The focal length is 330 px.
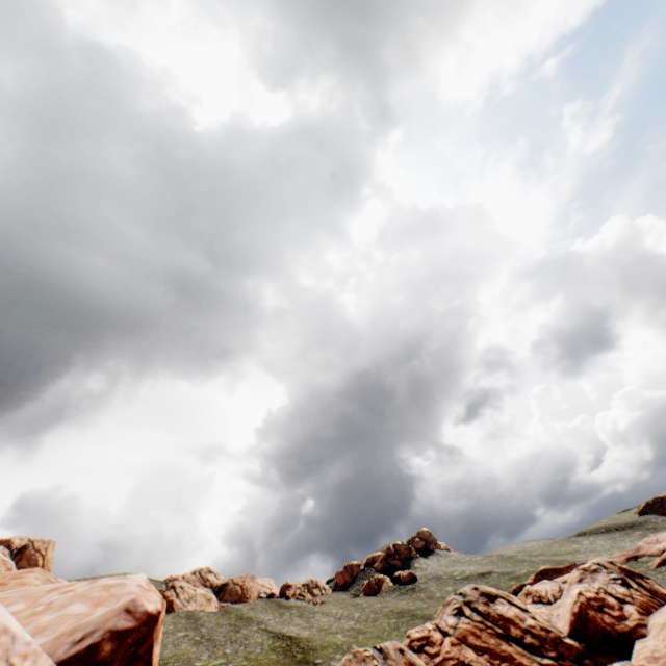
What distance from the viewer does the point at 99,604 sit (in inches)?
398

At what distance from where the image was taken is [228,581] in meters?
77.9

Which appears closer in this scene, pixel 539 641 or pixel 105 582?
pixel 105 582

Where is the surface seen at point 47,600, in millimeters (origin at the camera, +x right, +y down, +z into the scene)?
(-9215, 8644, 10742)

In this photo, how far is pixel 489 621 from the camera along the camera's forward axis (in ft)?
111

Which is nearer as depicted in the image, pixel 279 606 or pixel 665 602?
pixel 665 602

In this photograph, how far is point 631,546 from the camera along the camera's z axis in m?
63.0

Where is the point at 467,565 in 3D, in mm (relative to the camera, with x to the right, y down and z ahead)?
(30984, 53474, 76562)

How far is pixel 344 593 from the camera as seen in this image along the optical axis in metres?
76.8

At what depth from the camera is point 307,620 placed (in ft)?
194

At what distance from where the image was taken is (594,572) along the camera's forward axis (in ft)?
126

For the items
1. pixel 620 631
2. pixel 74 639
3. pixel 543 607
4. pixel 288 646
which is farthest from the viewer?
pixel 288 646

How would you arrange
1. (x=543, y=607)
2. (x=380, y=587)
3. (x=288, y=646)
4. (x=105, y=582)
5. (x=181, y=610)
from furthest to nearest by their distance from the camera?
(x=380, y=587) → (x=181, y=610) → (x=288, y=646) → (x=543, y=607) → (x=105, y=582)

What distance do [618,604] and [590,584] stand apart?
3174 millimetres

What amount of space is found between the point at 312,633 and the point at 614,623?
4047 cm

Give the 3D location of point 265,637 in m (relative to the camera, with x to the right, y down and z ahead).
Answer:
(-10.50, 47.62, 52.09)

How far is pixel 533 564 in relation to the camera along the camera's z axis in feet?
220

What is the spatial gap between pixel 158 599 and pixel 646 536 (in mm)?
92133

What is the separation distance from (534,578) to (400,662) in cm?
4168

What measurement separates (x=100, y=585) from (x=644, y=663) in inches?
1587

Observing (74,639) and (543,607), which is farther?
(543,607)

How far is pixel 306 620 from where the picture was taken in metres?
59.2

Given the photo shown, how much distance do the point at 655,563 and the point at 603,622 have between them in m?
28.7
